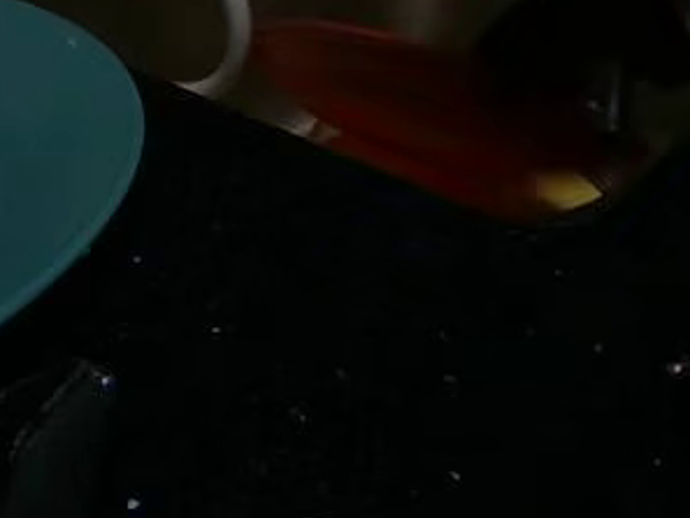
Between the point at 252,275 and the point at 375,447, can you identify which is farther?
the point at 252,275

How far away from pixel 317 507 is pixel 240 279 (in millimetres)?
58

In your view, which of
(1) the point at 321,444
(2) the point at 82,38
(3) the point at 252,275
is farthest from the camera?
(2) the point at 82,38

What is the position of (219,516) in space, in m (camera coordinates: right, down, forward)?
(-0.018, 0.037, 0.136)

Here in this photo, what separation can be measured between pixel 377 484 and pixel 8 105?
140mm

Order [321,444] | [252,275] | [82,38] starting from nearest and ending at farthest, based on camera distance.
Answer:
[321,444], [252,275], [82,38]

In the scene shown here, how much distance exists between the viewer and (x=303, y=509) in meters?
0.138

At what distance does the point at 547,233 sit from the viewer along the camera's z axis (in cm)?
20.7

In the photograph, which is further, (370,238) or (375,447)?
(370,238)

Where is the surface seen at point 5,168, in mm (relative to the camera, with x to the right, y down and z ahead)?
(-74, -20, 206)

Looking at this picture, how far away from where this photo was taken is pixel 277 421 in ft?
0.501

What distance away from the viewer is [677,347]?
17.6cm

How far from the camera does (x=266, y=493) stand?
140mm

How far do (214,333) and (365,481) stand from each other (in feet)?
0.142

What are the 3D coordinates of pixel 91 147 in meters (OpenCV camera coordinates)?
(-0.053, -0.024, 0.198)

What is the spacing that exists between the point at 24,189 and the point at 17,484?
12.4 centimetres

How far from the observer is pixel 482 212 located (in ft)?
0.694

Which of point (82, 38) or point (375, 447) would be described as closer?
point (375, 447)

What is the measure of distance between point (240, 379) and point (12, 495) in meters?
0.082

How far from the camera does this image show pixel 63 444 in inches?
3.66

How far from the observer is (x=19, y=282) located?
148 millimetres

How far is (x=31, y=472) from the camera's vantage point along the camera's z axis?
84 mm

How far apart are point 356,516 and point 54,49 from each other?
155 mm
